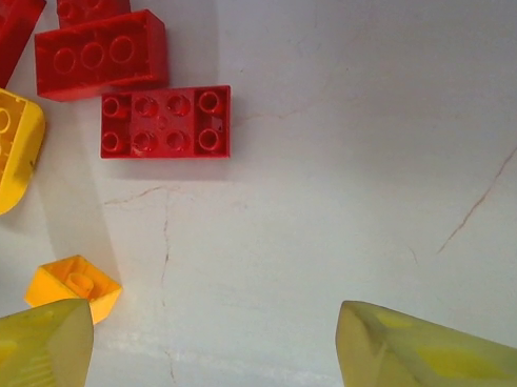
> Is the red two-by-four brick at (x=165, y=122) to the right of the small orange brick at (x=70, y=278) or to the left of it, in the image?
right
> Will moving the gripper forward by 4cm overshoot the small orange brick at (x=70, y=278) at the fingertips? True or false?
false
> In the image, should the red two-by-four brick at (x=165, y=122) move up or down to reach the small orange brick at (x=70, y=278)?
down
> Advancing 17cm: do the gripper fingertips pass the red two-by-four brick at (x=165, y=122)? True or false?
true
